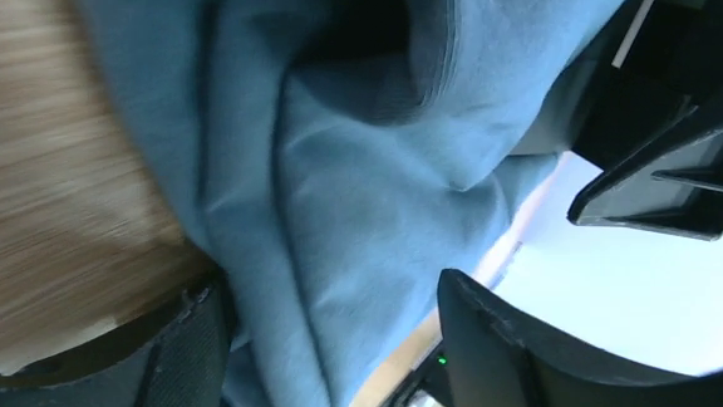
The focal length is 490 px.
Straight-line range from the fingertips to the blue cloth at (328, 73): sixty-six millimetres.
